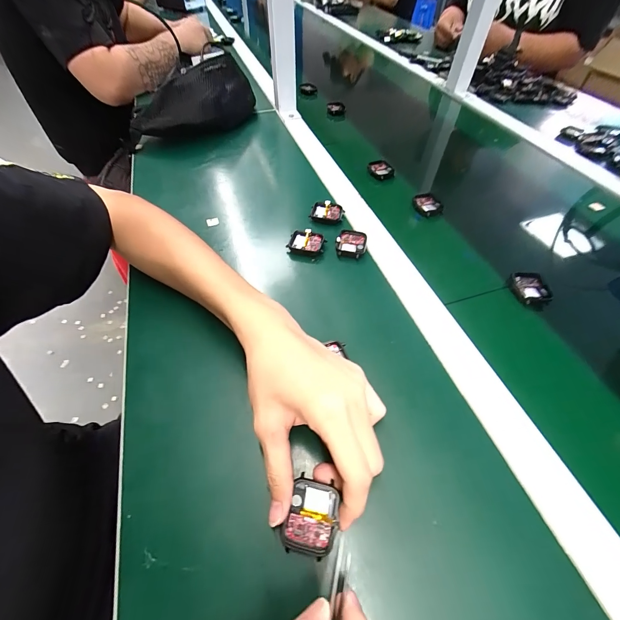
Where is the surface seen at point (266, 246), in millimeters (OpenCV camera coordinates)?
(-103, -152, 705)

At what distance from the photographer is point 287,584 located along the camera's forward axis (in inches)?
7.82

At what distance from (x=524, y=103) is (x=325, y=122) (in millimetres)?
467

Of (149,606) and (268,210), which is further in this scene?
(268,210)

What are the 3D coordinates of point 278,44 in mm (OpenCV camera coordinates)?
(-56, -476, 531)

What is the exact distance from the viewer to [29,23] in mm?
651

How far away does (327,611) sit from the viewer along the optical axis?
0.161 meters

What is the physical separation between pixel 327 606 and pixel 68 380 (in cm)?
123.4

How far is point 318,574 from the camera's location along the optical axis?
201 millimetres

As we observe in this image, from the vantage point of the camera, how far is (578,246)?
638 mm

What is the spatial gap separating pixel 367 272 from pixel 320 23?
63.86 inches

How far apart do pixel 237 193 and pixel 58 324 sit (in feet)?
3.524

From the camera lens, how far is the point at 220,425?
0.264 m

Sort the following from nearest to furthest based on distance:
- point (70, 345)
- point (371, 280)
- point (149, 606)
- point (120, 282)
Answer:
point (149, 606)
point (371, 280)
point (70, 345)
point (120, 282)

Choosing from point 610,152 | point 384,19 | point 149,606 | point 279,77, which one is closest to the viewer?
point 149,606

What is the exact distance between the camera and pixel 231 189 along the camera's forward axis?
0.592 metres

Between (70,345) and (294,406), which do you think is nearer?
(294,406)

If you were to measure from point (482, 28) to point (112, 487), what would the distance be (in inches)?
41.42

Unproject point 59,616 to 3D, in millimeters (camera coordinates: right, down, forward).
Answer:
(-268, 329, 318)

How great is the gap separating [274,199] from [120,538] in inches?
22.56

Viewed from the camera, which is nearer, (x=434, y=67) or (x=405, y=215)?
(x=405, y=215)

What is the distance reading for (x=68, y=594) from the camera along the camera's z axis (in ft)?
1.086

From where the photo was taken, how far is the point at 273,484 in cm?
21.1
